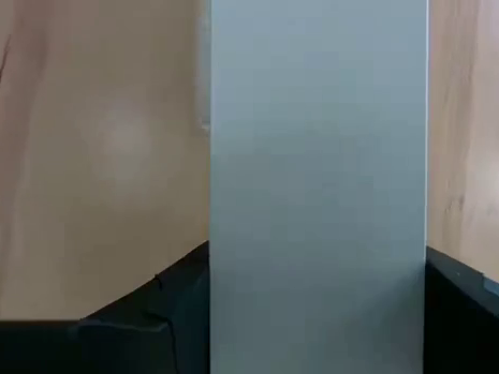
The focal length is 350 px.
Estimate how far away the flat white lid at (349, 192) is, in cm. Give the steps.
True span ≈ 4.7 cm
Edges: (211, 192), (425, 193)
Apparent span = √((425 − 211)² + (193 − 192)²) = 214 px
Distance from the camera = focal length × true span / apparent span = 350 × 4.7 / 214 = 7.7 cm
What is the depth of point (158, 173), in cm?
12.5
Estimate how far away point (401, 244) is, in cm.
7.6
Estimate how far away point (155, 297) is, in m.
0.064
